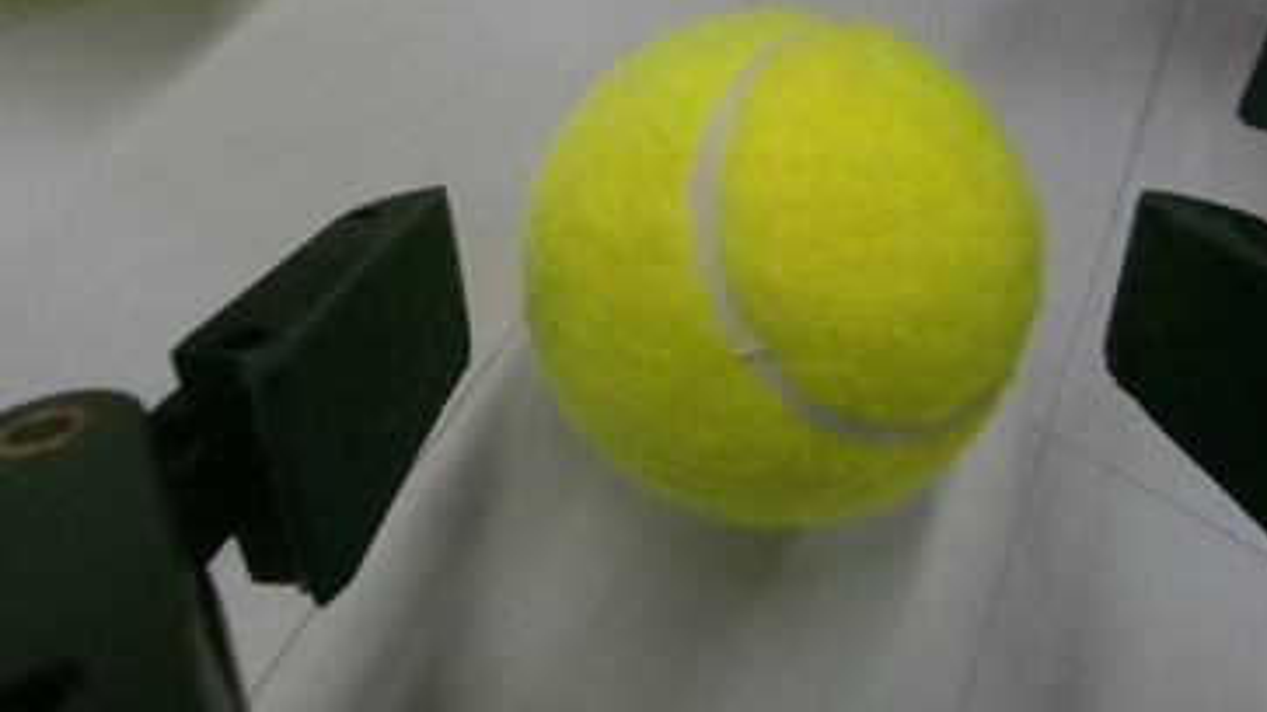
To fit around the tennis ball near x=783, y=235, the fingers should spread 5.9 centimetres.
